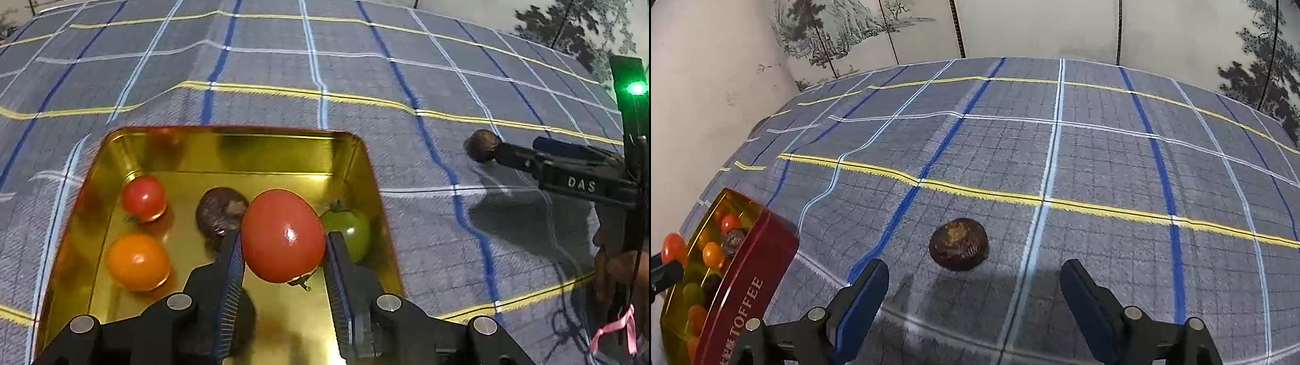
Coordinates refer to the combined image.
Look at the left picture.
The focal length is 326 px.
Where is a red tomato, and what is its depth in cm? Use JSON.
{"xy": [282, 236], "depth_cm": 10.4}
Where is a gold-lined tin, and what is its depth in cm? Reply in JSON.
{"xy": [228, 143], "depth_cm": 21.8}
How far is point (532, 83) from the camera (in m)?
0.411
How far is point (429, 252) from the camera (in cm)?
20.7
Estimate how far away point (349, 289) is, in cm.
8.6
